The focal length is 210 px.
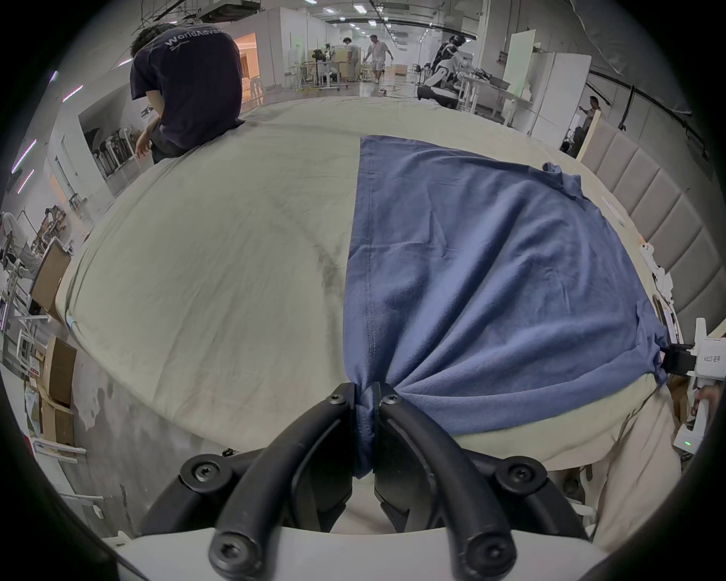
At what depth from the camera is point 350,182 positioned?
25.9 cm

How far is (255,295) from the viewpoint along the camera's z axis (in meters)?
0.168

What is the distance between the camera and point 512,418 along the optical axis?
0.113m

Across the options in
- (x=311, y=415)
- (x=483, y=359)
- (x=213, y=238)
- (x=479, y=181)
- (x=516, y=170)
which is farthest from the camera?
(x=516, y=170)

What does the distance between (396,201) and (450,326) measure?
157 millimetres

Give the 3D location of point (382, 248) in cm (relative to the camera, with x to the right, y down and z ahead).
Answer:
(1.7, -4.0, 19.4)

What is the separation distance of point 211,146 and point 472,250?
672 mm

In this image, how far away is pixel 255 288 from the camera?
0.172 meters

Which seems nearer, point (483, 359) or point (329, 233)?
point (483, 359)

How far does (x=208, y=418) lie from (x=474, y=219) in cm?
32.7

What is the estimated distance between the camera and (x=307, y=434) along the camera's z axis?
0.063m

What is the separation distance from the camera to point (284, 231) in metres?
0.208

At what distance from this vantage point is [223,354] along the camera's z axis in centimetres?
14.0

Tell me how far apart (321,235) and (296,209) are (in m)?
0.056

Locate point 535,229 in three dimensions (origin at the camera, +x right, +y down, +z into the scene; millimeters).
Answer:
(248, -90, 236)

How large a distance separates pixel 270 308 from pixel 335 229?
0.100 metres

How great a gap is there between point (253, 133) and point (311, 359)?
59.2 cm

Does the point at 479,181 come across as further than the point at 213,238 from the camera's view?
Yes

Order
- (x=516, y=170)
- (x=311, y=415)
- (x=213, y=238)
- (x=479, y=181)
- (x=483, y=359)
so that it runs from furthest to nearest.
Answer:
(x=516, y=170) → (x=479, y=181) → (x=213, y=238) → (x=483, y=359) → (x=311, y=415)

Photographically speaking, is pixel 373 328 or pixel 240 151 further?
pixel 240 151

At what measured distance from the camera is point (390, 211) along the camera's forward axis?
225 mm

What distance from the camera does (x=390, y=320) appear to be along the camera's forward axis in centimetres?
15.4

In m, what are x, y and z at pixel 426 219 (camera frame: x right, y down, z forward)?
(0.069, -0.079, 0.221)
